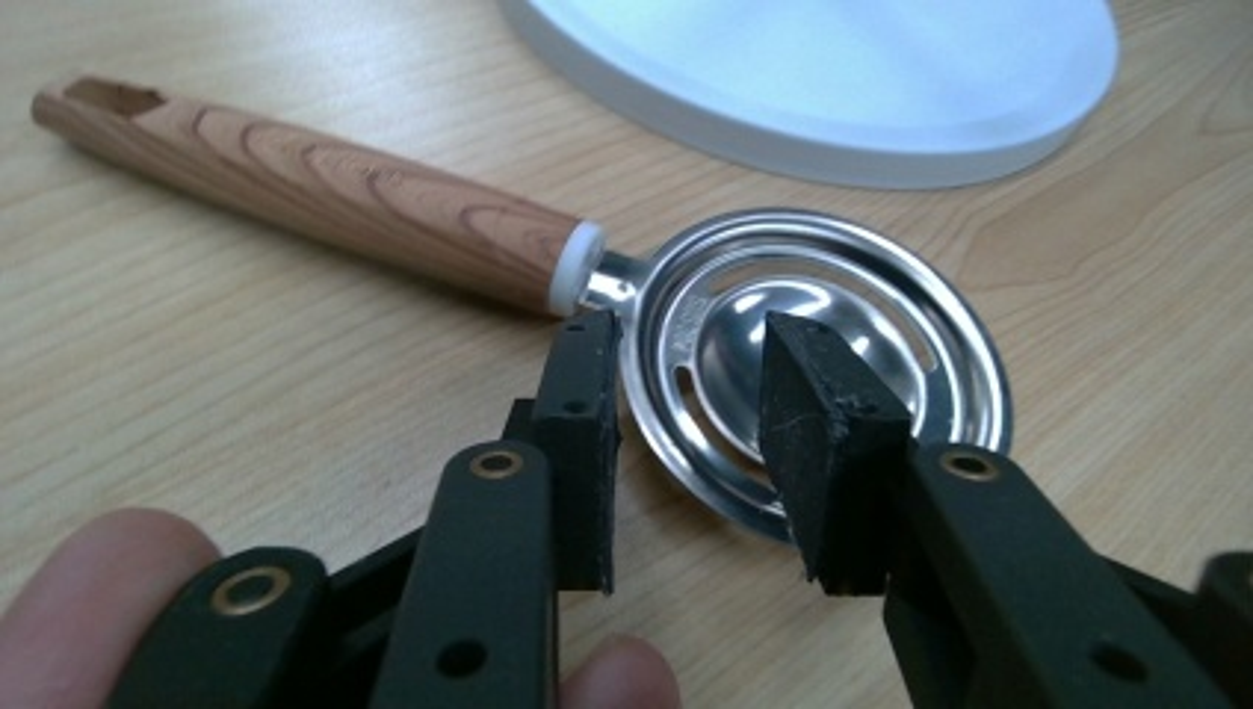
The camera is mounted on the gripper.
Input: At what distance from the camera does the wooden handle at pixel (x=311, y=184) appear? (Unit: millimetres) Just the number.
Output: 120
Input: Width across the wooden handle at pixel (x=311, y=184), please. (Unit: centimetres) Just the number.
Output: 2
